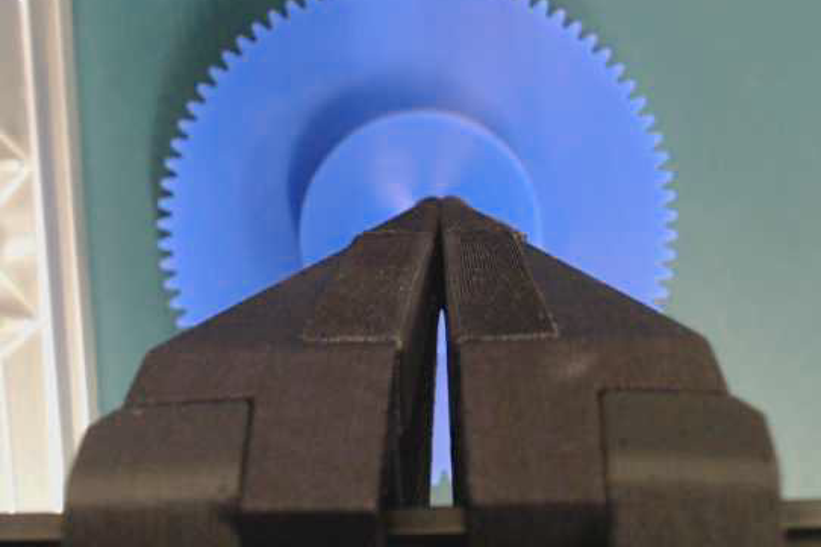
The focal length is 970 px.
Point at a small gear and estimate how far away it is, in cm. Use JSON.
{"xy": [402, 88], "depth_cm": 24.1}
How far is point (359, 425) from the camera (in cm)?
8.8
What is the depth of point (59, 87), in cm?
23.6
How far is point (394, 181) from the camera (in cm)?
23.4
